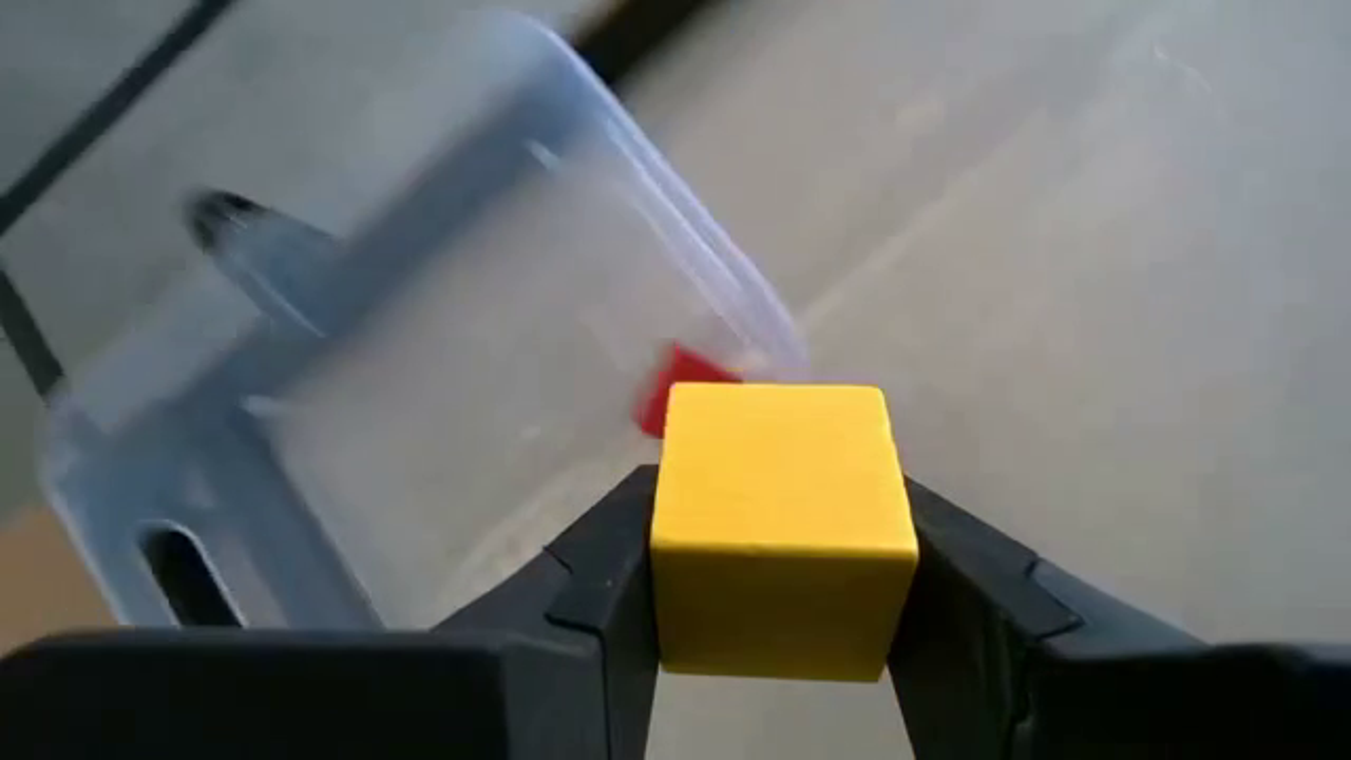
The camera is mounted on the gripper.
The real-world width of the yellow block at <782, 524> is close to 3 cm.
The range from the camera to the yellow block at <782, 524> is 8 cm.
